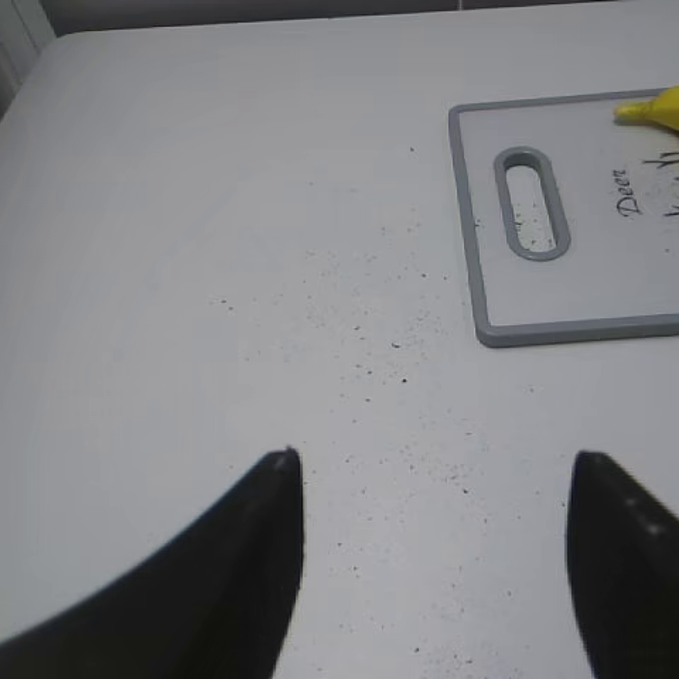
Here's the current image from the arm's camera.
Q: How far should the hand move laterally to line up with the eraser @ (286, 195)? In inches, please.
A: no eraser in view
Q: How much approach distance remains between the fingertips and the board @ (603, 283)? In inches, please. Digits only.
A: 12.0
